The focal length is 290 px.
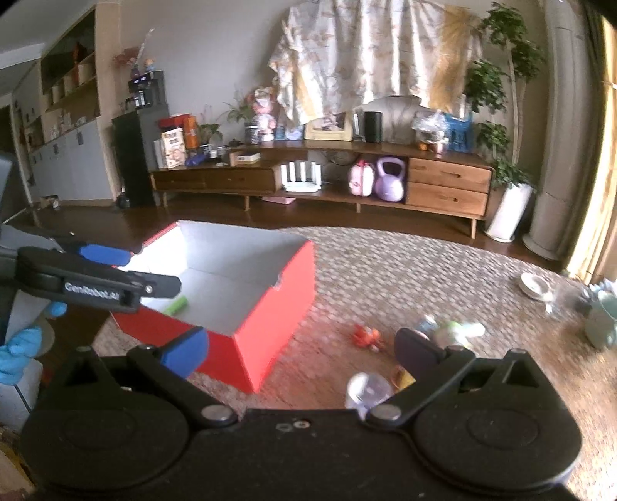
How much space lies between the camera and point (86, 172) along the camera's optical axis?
241.3cm

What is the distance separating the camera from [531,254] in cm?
139.4

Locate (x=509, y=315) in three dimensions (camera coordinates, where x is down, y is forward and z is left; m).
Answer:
(0.088, 0.389, -0.351)

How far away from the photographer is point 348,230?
0.666 meters

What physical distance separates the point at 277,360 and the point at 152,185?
2338 millimetres

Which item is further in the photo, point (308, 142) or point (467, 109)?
point (308, 142)

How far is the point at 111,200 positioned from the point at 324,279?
291.9cm

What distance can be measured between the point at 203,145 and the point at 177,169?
305 mm

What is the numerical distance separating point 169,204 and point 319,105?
1517 mm

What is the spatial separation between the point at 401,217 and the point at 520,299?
58.48 inches

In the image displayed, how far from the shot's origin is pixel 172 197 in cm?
237.1

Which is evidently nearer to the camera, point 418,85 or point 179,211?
point 418,85

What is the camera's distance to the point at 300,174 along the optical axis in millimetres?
1906

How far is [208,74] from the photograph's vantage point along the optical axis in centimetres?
184.4

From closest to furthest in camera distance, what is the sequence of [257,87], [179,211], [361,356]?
[361,356], [257,87], [179,211]

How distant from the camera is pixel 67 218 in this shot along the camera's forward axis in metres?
2.423

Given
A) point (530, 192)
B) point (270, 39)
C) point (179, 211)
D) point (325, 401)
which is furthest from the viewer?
point (179, 211)

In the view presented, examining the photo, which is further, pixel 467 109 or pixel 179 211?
pixel 179 211

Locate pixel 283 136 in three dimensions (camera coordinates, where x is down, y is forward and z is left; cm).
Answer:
(-90.5, 189.6, 14.0)

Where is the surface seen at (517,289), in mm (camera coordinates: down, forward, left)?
(50, 442, -415)

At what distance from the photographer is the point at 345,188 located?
1845mm

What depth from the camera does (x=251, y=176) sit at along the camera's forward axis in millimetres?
1845

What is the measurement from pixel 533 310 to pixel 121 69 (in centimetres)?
327.8
